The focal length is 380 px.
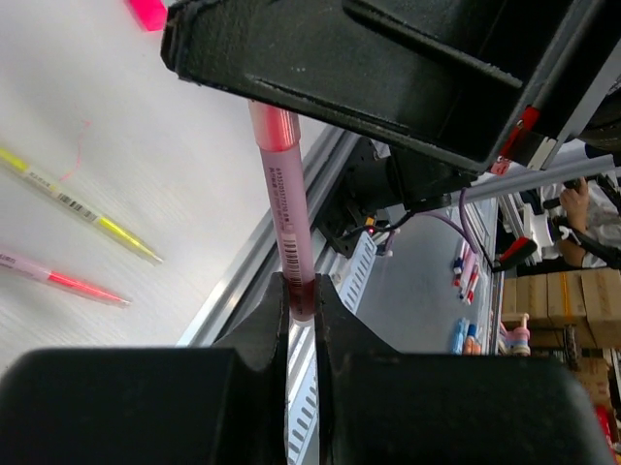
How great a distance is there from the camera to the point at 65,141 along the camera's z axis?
245 mm

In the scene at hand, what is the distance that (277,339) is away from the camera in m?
0.086

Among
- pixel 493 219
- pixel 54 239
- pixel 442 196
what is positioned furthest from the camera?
pixel 493 219

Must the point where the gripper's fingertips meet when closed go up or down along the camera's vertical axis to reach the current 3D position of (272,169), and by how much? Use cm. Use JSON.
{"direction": "up", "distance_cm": 3.8}

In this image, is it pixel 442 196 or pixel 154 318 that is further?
pixel 442 196

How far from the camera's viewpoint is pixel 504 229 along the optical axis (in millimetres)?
1284

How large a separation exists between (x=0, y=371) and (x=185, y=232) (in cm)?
28.0

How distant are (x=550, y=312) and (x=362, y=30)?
3.840m

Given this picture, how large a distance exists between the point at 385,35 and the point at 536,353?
3981 mm

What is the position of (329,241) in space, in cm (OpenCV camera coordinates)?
(2.0, 0.6, 44.3)

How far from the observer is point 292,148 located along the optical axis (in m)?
0.101

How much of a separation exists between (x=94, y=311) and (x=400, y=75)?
0.234 meters

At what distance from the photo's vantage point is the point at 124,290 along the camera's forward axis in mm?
256

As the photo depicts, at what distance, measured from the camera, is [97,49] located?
0.901ft

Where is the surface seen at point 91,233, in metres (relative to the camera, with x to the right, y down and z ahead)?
(-0.145, -0.001, 0.247)

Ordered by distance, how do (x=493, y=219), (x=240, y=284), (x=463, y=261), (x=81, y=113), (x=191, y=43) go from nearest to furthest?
1. (x=191, y=43)
2. (x=81, y=113)
3. (x=240, y=284)
4. (x=463, y=261)
5. (x=493, y=219)

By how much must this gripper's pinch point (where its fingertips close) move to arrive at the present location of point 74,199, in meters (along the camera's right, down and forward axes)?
(-0.148, -0.043, 0.087)

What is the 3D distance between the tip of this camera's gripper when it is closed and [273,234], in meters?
0.237

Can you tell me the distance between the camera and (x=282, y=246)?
0.397 feet

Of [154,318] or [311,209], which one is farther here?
[311,209]

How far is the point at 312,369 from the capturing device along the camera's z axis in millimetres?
384

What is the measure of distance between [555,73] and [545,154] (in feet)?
0.069

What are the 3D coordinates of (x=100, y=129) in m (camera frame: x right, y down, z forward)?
(-0.150, -0.076, 0.265)

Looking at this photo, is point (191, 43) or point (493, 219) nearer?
point (191, 43)

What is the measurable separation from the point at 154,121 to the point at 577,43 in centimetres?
28.4

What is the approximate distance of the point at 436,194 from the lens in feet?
1.342

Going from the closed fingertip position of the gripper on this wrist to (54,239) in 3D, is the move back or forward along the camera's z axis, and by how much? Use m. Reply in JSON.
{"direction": "forward", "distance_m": 0.080}
